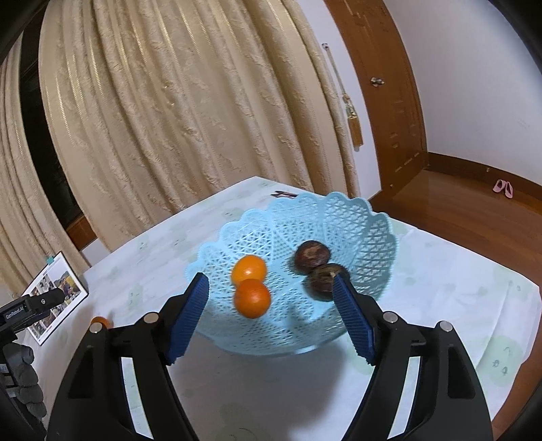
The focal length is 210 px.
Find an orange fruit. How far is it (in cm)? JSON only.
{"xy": [253, 297], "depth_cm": 18.6}
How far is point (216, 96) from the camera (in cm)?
71.1
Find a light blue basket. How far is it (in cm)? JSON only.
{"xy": [298, 323], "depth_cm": 17.8}
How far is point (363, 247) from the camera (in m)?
0.202
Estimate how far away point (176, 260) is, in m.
0.366
